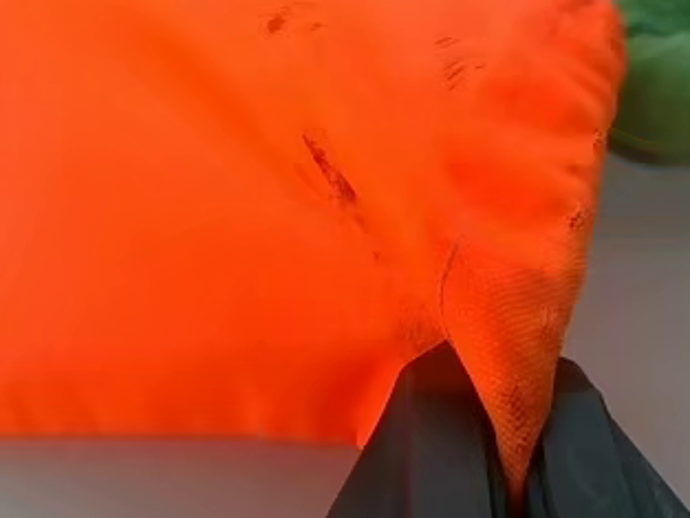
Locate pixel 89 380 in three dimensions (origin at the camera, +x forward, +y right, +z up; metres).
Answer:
(0.146, -0.042, -0.020)

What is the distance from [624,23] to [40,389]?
0.128 m

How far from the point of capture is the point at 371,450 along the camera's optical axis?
0.072 metres

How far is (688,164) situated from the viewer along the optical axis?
0.170 meters

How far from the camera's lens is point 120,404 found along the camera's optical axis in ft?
0.469

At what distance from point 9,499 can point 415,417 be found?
0.093 m

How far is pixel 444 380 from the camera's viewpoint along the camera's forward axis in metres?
0.079

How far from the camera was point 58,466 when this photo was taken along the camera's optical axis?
14.3cm

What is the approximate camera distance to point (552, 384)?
7.5 cm

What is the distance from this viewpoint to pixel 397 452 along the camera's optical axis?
0.071 metres

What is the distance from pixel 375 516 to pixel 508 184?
4.4cm

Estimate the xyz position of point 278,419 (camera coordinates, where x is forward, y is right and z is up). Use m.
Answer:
(0.128, -0.010, -0.024)

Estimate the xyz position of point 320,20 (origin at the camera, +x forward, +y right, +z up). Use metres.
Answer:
(0.142, -0.004, 0.038)

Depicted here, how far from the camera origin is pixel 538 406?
0.241ft

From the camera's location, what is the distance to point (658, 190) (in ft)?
0.547
